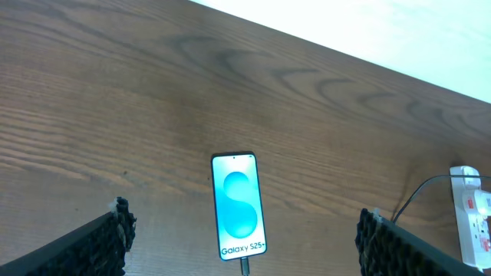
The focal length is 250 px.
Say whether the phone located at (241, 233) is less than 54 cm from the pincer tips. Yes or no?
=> Yes.
